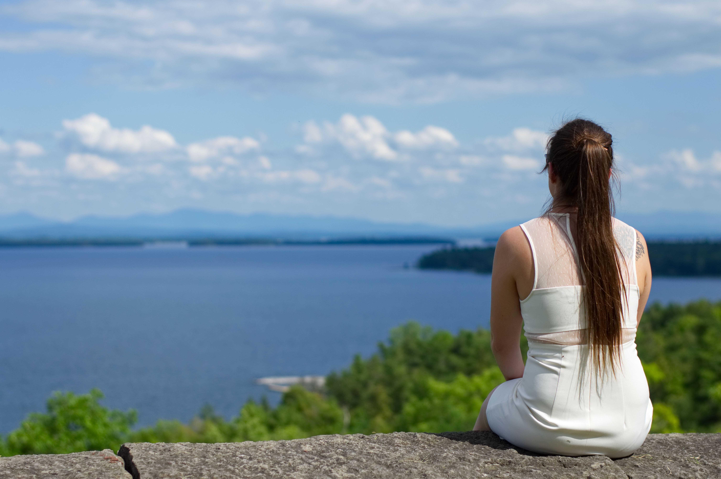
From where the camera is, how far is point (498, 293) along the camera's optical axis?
291cm

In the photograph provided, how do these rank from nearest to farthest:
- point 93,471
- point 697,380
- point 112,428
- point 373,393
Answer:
point 93,471
point 112,428
point 697,380
point 373,393

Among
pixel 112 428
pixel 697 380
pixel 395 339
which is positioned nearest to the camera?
pixel 112 428

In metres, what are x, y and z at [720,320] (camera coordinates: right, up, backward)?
(30.45, -6.86, -53.03)

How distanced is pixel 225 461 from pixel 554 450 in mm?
1506

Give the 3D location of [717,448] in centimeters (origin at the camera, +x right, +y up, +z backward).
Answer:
(189, -111, -332)

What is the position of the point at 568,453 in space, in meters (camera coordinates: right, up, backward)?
(0.96, -0.99, -2.91)

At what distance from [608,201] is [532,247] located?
1.40ft

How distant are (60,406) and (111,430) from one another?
3.09 meters

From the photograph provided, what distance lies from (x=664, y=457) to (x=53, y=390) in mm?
67032

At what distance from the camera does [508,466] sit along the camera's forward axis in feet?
9.34

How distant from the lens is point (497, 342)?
313 cm

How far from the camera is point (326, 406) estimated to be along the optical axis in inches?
1852

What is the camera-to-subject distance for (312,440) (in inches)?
125

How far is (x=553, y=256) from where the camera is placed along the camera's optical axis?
2.78 m

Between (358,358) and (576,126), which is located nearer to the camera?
(576,126)

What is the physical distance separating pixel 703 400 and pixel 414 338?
3290cm

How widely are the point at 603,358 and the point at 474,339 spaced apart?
56608 millimetres

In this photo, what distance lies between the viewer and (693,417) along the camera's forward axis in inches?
1395

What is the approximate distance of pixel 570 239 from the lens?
2.84 m

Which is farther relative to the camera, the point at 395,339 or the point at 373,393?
the point at 395,339

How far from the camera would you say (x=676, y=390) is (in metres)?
40.3

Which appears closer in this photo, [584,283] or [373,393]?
[584,283]
